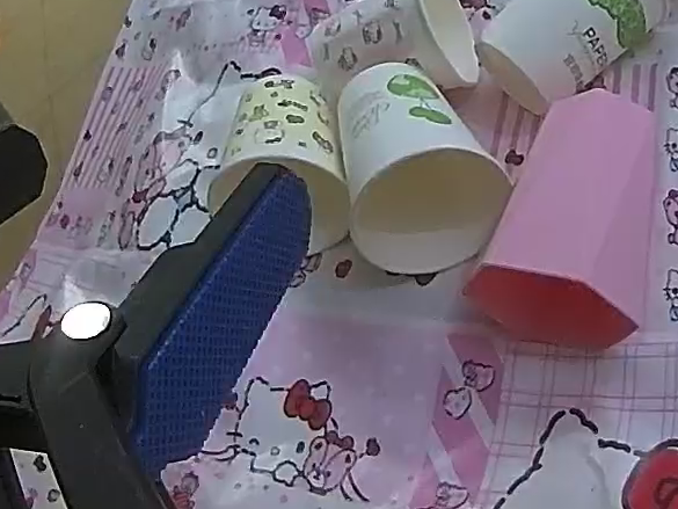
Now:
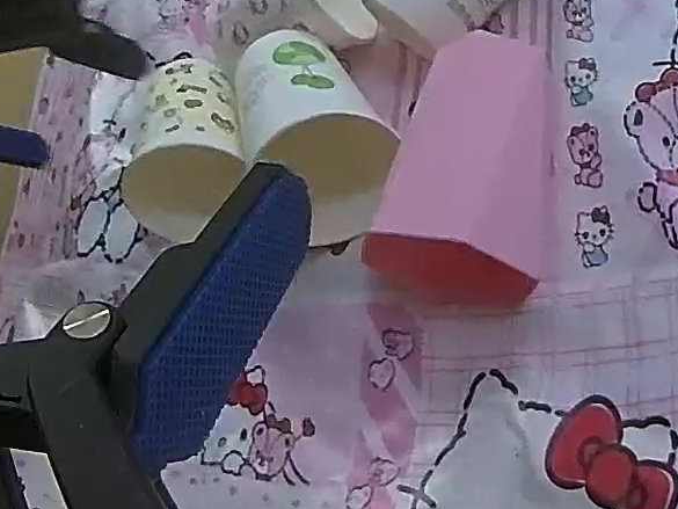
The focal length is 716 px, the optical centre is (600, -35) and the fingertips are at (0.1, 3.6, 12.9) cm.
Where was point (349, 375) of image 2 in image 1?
[422, 400]
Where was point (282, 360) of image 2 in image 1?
[348, 377]
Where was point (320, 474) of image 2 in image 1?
[381, 493]
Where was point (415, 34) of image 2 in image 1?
[527, 84]
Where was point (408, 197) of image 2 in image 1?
[522, 236]
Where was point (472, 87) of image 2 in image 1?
[590, 140]
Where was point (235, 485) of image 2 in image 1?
[287, 495]
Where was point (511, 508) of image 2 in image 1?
out of view
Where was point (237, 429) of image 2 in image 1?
[292, 440]
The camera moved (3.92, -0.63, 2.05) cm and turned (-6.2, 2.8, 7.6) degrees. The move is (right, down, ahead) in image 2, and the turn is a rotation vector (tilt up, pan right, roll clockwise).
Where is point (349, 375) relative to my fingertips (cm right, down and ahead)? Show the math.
Same point in image 1: (422, 400)
Lens distortion: too large to triangulate
Estimated depth ~ 24.3 cm
Right of the camera ~ -10.2 cm
Down from the camera ~ 16.6 cm
From the fingertips = (right, down, depth) - fingertips = (-10.2, 16.6, 24.3) - (0.1, 3.6, 12.9) = (-10.3, 13.0, 11.4) cm
Between the fingers? no
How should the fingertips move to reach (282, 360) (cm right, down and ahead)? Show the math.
Same point in image 1: (348, 377)
Lens distortion: too large to triangulate
Estimated depth ~ 25.1 cm
Right of the camera ~ -13.7 cm
Down from the camera ~ 16.9 cm
From the fingertips = (right, down, depth) - fingertips = (-13.7, 16.9, 25.1) - (0.1, 3.6, 12.9) = (-13.8, 13.3, 12.2) cm
Between the fingers? no
